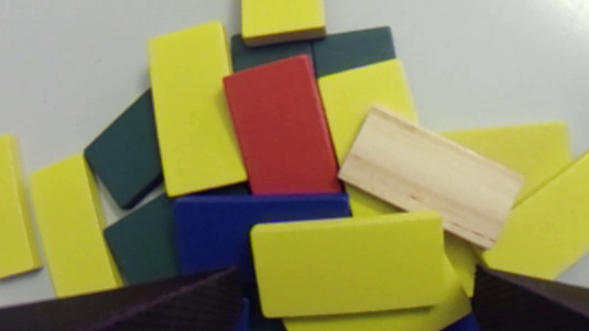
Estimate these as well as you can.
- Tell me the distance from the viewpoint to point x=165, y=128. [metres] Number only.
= 0.123
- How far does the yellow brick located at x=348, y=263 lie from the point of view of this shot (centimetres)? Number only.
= 10.7
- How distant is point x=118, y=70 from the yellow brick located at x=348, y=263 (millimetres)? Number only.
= 86
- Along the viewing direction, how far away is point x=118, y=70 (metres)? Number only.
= 0.138
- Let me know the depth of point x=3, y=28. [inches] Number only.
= 5.7
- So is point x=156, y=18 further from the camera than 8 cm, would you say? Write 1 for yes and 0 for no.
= 1
